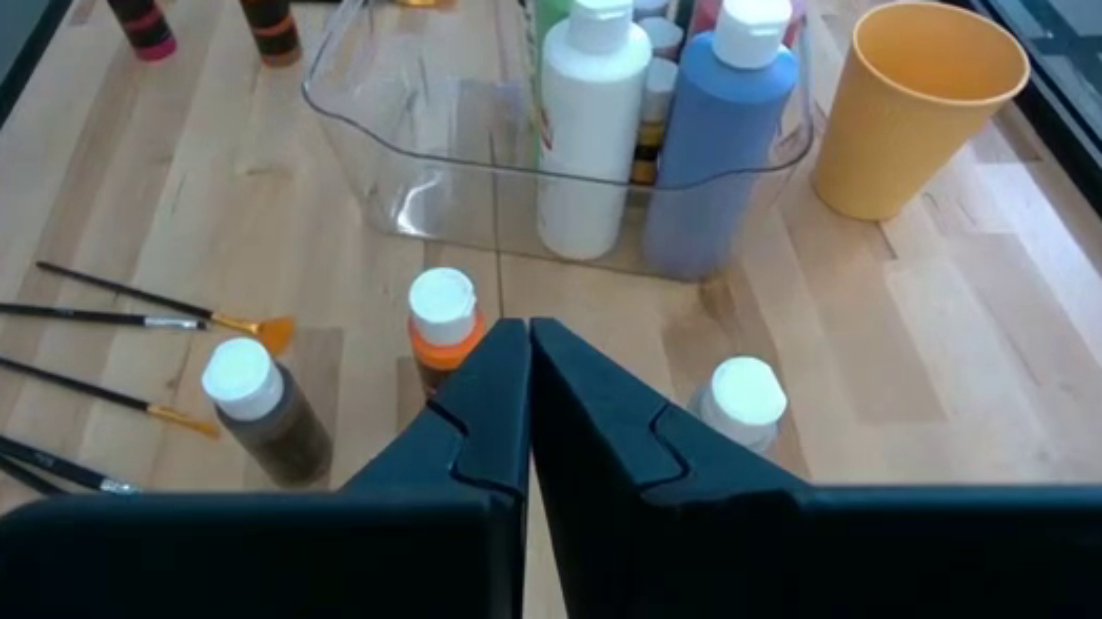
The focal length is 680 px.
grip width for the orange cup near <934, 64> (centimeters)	8
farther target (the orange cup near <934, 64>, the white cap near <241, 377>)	orange cup
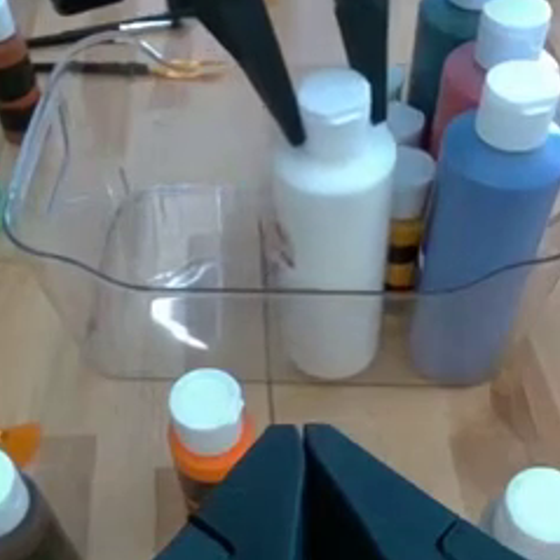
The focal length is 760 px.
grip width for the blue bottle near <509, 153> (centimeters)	4
